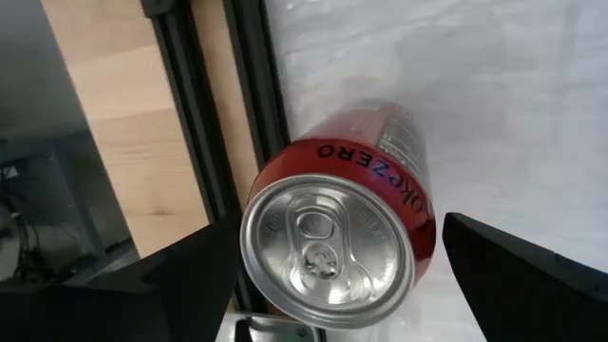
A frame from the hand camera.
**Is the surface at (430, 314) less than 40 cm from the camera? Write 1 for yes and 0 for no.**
1

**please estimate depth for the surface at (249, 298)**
26.7 cm.

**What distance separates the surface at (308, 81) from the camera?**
20.3 cm.

